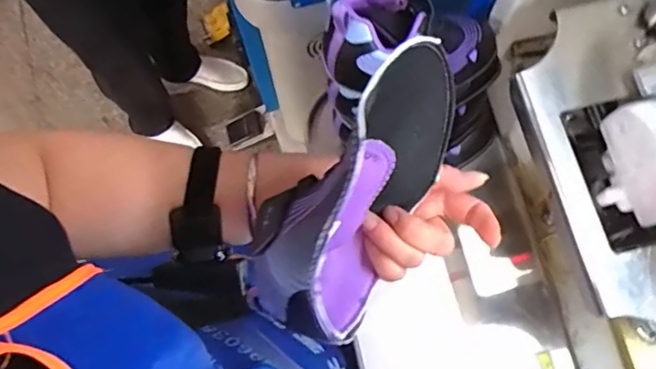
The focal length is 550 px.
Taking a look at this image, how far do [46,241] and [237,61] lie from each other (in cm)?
134.7

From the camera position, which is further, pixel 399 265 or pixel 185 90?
pixel 185 90

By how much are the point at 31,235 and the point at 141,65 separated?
91.4cm

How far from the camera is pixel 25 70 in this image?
5.481 feet

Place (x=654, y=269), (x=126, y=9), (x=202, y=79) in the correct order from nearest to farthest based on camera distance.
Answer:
(x=654, y=269)
(x=126, y=9)
(x=202, y=79)

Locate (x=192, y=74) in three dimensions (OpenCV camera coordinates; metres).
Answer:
(-0.375, -0.302, 1.505)

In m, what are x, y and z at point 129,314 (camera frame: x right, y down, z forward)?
(-0.105, 0.069, 0.288)

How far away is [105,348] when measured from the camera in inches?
9.69

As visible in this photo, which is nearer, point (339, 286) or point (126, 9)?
point (339, 286)

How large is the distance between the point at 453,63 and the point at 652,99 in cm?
16.5

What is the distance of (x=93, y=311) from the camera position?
0.266 meters

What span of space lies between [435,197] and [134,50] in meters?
0.849

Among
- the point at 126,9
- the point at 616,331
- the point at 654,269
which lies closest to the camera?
the point at 654,269

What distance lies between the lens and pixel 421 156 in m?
0.374

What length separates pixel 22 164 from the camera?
0.378 m

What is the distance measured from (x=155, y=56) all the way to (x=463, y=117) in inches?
28.94

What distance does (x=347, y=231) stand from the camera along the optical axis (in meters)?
0.378

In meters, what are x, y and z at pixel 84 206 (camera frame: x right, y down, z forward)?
(-0.182, 0.017, 0.409)

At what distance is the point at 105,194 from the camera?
412 mm

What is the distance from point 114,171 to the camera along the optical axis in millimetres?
408

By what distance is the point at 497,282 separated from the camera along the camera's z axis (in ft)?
2.528

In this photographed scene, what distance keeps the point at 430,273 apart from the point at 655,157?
645 millimetres

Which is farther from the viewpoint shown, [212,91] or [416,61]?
[212,91]
